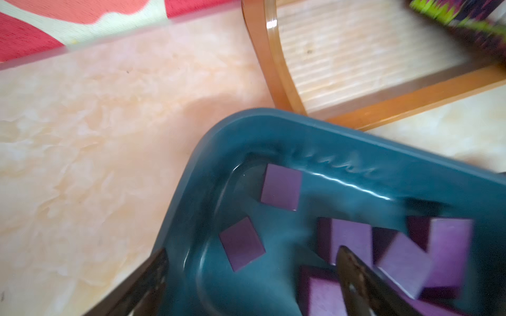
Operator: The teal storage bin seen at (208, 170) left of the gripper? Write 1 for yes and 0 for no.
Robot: 1
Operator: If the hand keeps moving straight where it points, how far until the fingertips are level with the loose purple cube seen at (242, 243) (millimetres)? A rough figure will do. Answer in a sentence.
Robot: That'd be 36 mm.
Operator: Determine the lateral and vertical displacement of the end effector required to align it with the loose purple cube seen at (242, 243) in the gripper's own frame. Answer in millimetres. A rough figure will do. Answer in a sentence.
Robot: To center the loose purple cube seen at (242, 243) on the tool axis, the gripper moves 6 mm to the left and 38 mm down.
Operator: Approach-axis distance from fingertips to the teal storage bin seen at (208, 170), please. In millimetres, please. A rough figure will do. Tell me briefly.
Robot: 52 mm from the fingertips.
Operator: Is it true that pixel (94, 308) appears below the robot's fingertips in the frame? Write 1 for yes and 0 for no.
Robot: 1.
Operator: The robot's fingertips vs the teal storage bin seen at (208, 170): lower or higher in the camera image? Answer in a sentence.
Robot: The robot's fingertips are lower in the camera image.
